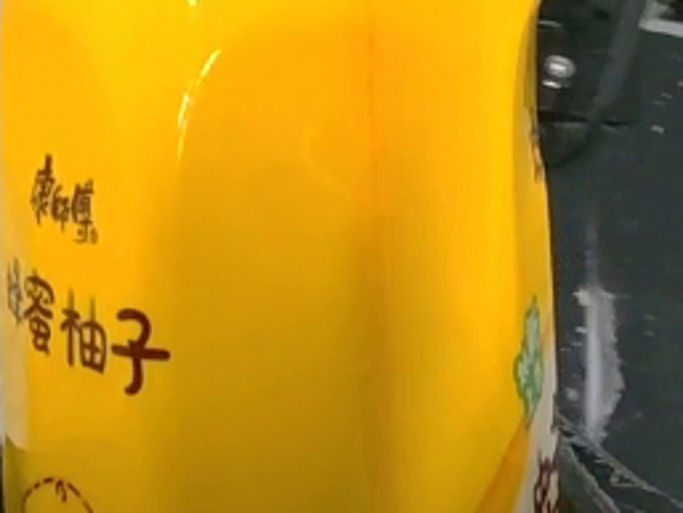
Taking depth into account, what's the distance between the spot at pixel (139,126) and the spot at pixel (482,243)? Roughly is fine. 28mm
Is it the spot at pixel (657,1) or the spot at pixel (35,400) that's farther from the camera? The spot at pixel (657,1)
How far is it from the spot at pixel (405,368) over to the spot at pixel (657,1)? Roughly is fine. 397mm
From this vantage point, how far off is the spot at pixel (482,243)? Roughly is fine. 82mm
Compute the depth of the spot at pixel (437,479) in camera coordinates. Roughly is fine. 82mm
What distance separates the spot at pixel (495,477) from the camera? Roughly is fine. 86mm
What's the as-the-crow-flies distance from the spot at pixel (495,477) to the spot at pixel (35,400)? Roughly is fine. 39mm
Report the depth value at the spot at pixel (405,368). Roughly is fine. 80mm
